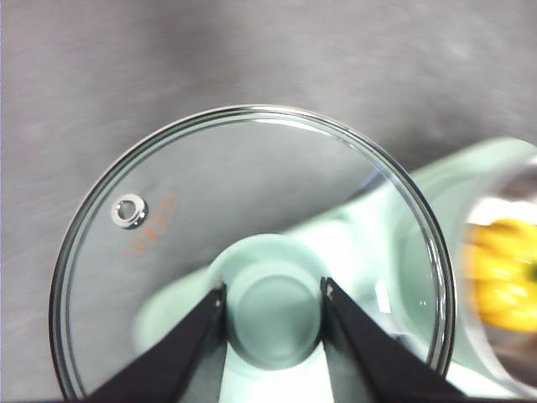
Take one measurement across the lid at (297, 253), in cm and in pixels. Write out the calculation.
Real size ≈ 15.0 cm
Edge pixels: (59, 253), (446, 253)
Size in the image = 446 - 59 = 387 px
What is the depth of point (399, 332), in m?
0.24
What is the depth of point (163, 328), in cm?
25.2
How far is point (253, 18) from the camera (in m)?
0.37
